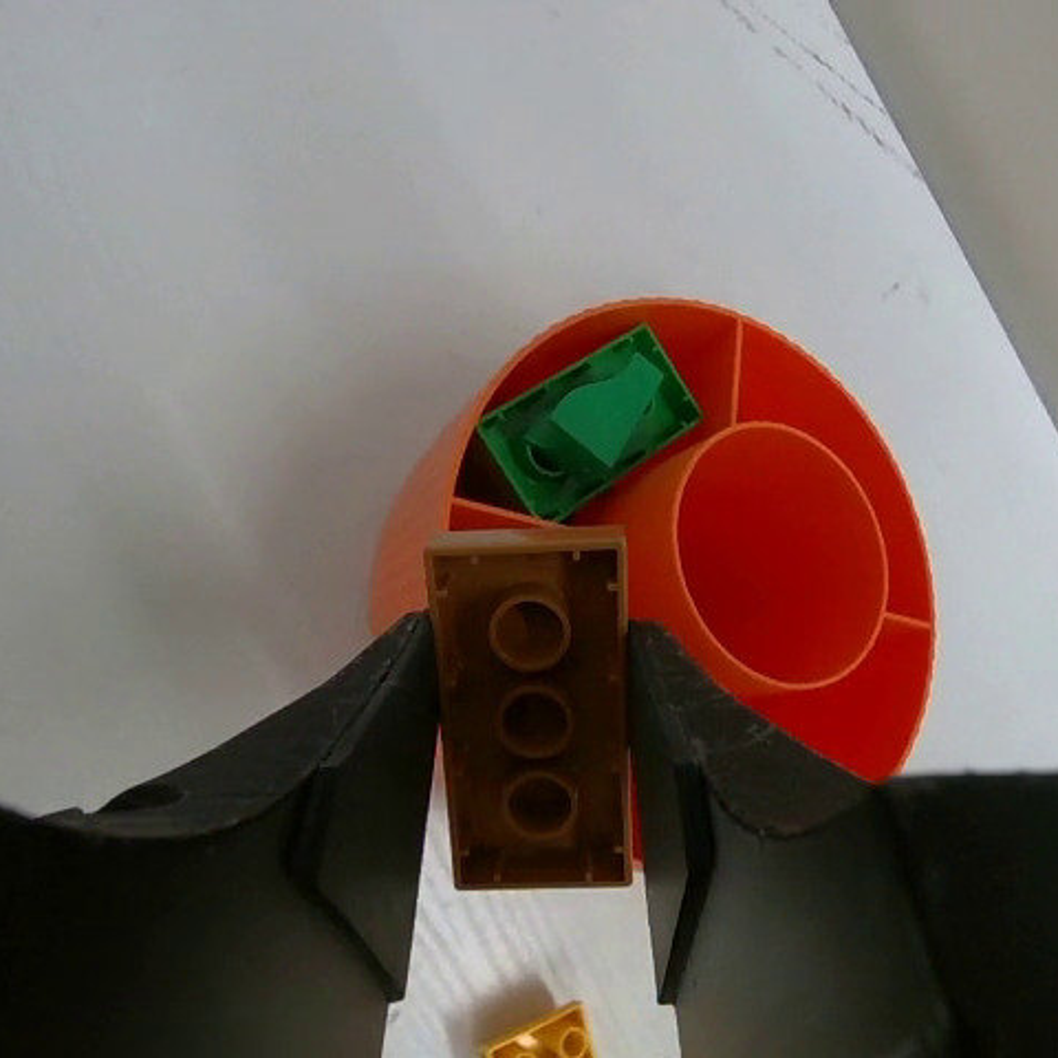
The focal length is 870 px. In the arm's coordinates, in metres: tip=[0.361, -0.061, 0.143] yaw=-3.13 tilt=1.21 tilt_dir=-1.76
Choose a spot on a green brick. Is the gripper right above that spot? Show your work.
Green brick: pixel (591, 426)
Spot straight below the gripper: (530, 635)
Offset right in the picture ≈ 0.029 m
Offset up in the picture ≈ 0.055 m
Picture right, in the arm's axes = (cos(yaw), sin(yaw)) = (cos(-3.13), sin(-3.13)) = (-1.000, -0.012)
Picture up, in the arm's axes = (-sin(yaw), cos(yaw)) = (0.012, -1.000)
Move = offset right × picture right + offset up × picture up = 0.029 × (-1.000, -0.012) + 0.055 × (0.012, -1.000) = (-0.028, -0.055) m
Target = tip + move = (0.361, -0.061) + (-0.028, -0.055) = (0.333, -0.116) m
Length of the move = √((-0.028)² + (-0.055)²) = 0.062 m
Lined up (within 0.02 m)? 0.062 ≥ 0.02, so no
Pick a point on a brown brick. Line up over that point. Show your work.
Brown brick: pixel (530, 706)
Spot straight below the gripper: (530, 635)
Offset right in the picture ≈ -0.002 m
Offset up in the picture ≈ -0.012 m
Picture right, in the arm's axes = (cos(yaw), sin(yaw)) = (cos(-3.13), sin(-3.13)) = (-1.000, -0.012)
Picture up, in the arm's axes = (-sin(yaw), cos(yaw)) = (0.012, -1.000)
Move = offset right × picture right + offset up × picture up = -0.002 × (-1.000, -0.012) + (-0.012) × (0.012, -1.000) = (0.002, 0.012) m
Target = tip + move = (0.361, -0.061) + (0.002, 0.012) = (0.363, -0.049) m
Length of the move = √(0.002² + 0.012²) = 0.012 m
Lined up before the move (within 0.02 m)? 0.012 < 0.02, so yes
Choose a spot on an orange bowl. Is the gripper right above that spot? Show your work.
Orange bowl: pixel (823, 397)
Spot straight below the gripper: (530, 635)
Offset right in the picture ≈ 0.111 m
Offset up in the picture ≈ 0.082 m
Picture right, in the arm's axes = (cos(yaw), sin(yaw)) = (cos(-3.13), sin(-3.13)) = (-1.000, -0.012)
Picture up, in the arm's axes = (-sin(yaw), cos(yaw)) = (0.012, -1.000)
Move = offset right × picture right + offset up × picture up = 0.111 × (-1.000, -0.012) + 0.082 × (0.012, -1.000) = (-0.110, -0.083) m
Target = tip + move = (0.361, -0.061) + (-0.110, -0.083) = (0.251, -0.144) m
Length of the move = √((-0.110)² + (-0.083)²) = 0.138 m
Lined up (within 0.02 m)? 0.138 ≥ 0.02, so no
